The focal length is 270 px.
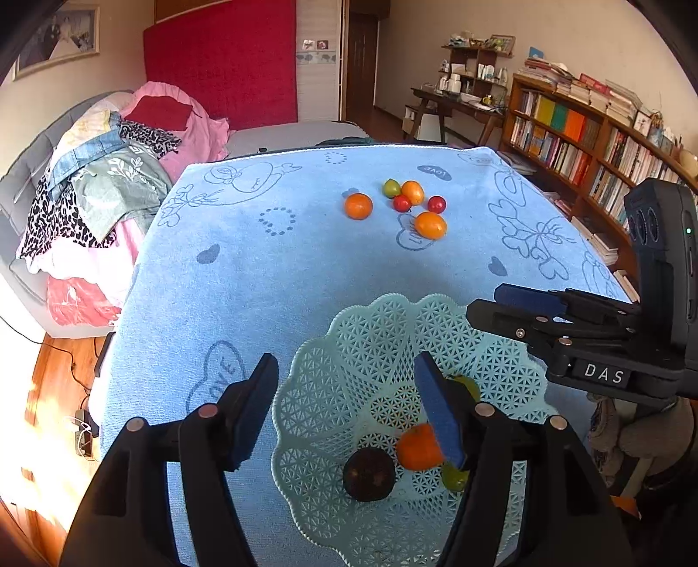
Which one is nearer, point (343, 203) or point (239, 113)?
point (343, 203)

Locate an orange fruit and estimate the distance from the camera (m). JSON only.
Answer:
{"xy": [417, 447], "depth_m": 0.146}

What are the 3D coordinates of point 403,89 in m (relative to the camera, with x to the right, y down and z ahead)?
(0.864, -3.026, 3.204)

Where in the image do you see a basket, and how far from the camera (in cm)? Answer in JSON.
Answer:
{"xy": [375, 332], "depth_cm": 21.4}

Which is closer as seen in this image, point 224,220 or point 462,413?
point 462,413

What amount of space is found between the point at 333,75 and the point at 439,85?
1.47 m

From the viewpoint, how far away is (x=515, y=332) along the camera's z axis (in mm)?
125

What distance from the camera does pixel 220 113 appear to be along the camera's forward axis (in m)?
2.29

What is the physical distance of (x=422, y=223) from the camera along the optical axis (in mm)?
339

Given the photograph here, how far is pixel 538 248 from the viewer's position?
0.36 m

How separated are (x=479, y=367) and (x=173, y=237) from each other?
1.350ft

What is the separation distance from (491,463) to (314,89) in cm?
354.9

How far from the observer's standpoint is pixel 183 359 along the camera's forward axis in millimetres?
215

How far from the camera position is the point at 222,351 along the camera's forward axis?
22.6 centimetres

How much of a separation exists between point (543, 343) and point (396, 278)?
0.20m

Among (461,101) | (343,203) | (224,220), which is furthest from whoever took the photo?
(461,101)

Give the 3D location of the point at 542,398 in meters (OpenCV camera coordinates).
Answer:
(0.163, 0.092, 0.165)

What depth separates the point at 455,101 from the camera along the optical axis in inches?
63.93

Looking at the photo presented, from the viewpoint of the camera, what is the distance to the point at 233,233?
1.097ft
